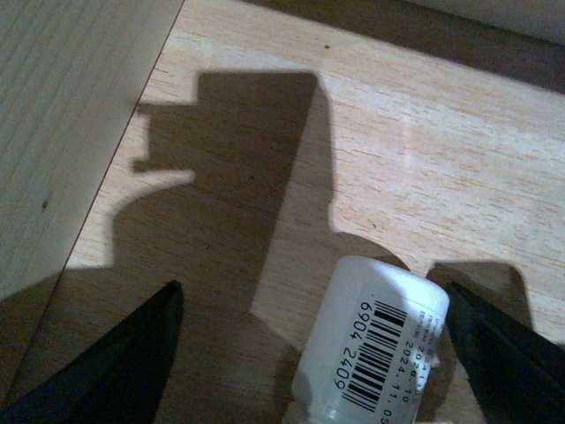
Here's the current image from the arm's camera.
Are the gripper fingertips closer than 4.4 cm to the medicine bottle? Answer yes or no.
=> Yes
